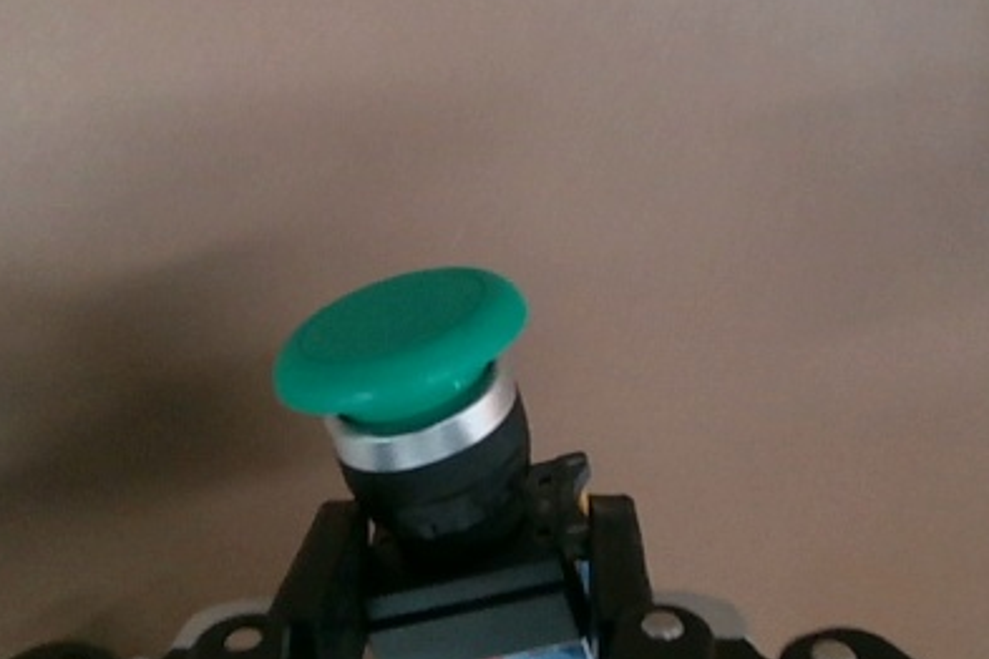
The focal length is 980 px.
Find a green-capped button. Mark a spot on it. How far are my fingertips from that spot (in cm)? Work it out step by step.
Where the fingertips would meet: pixel (475, 549), depth ≈ 16.4 cm
Green-capped button: pixel (396, 353), depth ≈ 13.7 cm
Ahead = object depth - fingertip depth = 13.7 - 16.4 = -2.7 cm
Right of the fingertips ≈ -0.9 cm
Down from the fingertips ≈ -3.7 cm
Straight-line distance = √(ahead² + right² + down²) = √((-2.7)² + (-0.9)² + (-3.7)²) = 4.7 cm
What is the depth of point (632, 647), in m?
0.113
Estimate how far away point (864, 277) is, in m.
0.357
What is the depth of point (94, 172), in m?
0.334
